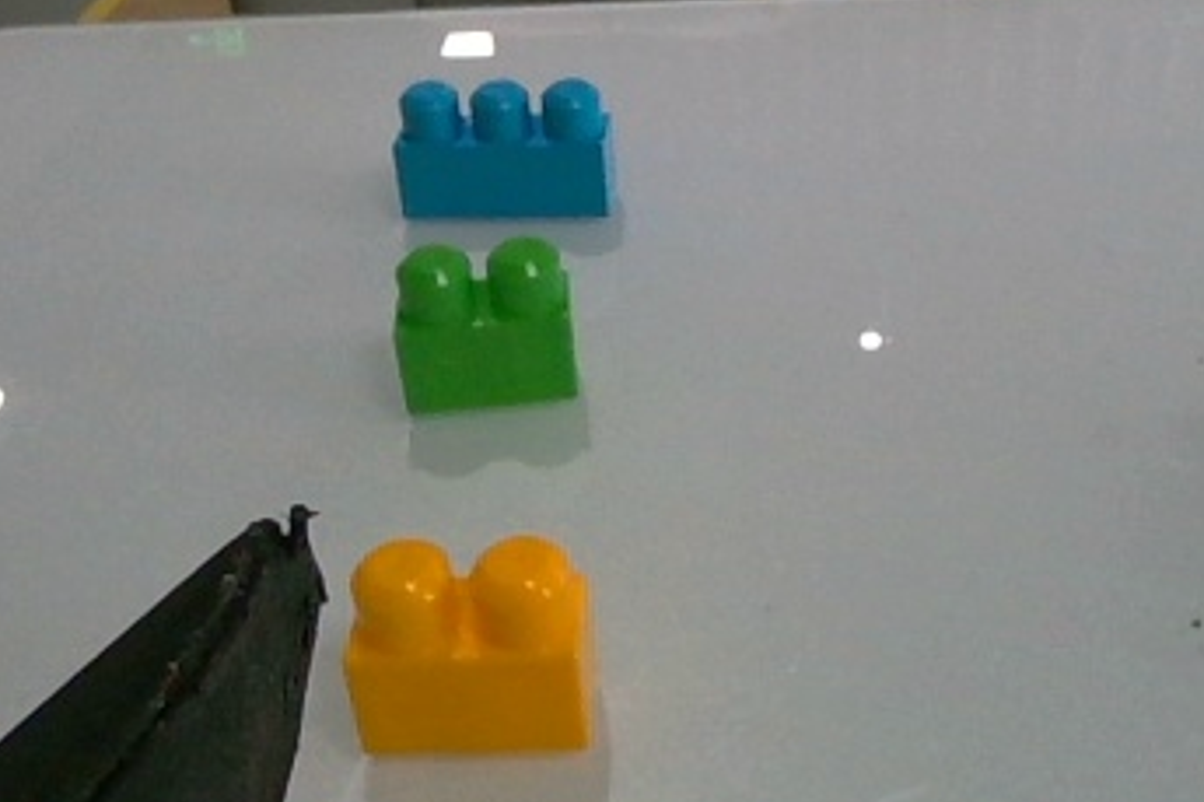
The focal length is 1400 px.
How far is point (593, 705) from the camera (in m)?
0.40
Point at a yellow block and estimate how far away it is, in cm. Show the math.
Pixel: (474, 649)
Edge pixels: (348, 646), (593, 646)
Size in the image = 593 - 348 = 245 px
Actual size ≈ 6.5 cm
Depth = focal length * actual size / size in the image = 1400 * 6.5 / 245 = 37.1 cm
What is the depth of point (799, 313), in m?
0.57
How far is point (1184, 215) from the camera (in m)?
0.64
